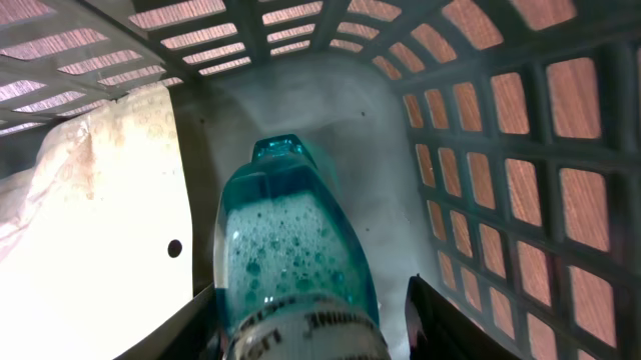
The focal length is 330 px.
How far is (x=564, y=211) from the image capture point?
103mm

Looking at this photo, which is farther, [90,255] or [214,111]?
[214,111]

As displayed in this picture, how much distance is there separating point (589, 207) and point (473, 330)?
0.201 ft

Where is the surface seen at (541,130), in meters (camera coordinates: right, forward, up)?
(0.069, 0.101, 0.016)

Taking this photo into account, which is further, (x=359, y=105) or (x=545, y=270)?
(x=359, y=105)

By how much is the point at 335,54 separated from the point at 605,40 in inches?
5.03

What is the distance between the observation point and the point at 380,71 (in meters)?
0.183

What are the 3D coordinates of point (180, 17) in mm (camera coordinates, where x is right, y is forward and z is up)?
(-42, 98, 50)

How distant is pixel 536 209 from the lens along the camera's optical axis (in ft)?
0.377

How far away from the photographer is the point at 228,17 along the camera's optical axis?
0.356 feet

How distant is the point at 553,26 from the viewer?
0.083 meters

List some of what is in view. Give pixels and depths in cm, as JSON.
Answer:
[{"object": "basket wall", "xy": [501, 150], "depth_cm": 12.2}, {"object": "white plastic bag", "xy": [100, 220], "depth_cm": 14.5}]

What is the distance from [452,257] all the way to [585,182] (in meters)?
0.108

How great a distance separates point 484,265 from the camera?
6.31 inches

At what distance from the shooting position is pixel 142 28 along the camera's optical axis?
0.321ft

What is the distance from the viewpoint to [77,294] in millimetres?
136

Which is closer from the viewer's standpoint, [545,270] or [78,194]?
[545,270]

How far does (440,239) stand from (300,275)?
0.149m
